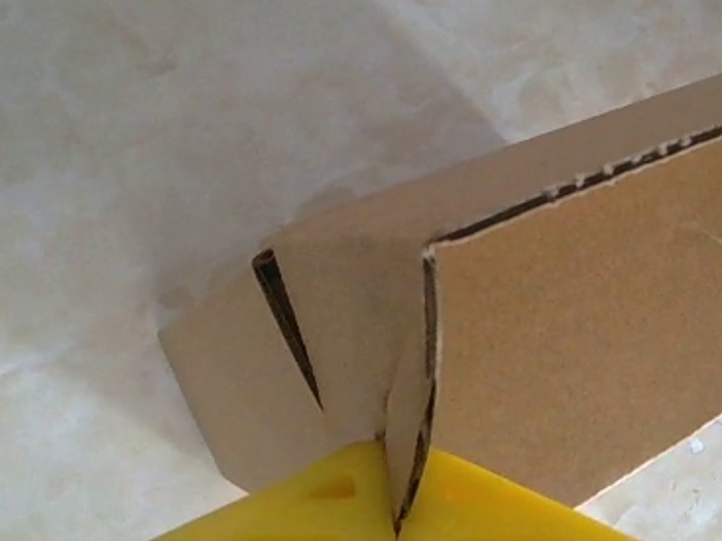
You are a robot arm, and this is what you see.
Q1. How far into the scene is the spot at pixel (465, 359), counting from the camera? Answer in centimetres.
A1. About 11 cm.

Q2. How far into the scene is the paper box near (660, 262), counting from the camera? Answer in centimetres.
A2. About 13 cm.

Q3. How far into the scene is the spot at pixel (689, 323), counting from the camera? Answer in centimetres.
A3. About 13 cm.

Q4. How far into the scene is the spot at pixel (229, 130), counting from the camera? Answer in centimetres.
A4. About 26 cm.

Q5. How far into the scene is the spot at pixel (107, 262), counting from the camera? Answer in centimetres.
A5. About 24 cm.

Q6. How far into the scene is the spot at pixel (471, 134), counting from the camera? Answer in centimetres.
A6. About 29 cm.

